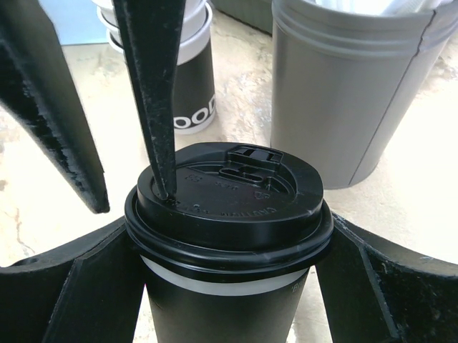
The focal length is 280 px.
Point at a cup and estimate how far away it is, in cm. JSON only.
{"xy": [227, 249], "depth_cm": 8.9}
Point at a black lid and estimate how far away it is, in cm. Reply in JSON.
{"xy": [247, 199], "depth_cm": 10.8}
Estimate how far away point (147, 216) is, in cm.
10.0
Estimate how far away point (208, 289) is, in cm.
9.2
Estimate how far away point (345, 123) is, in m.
0.186
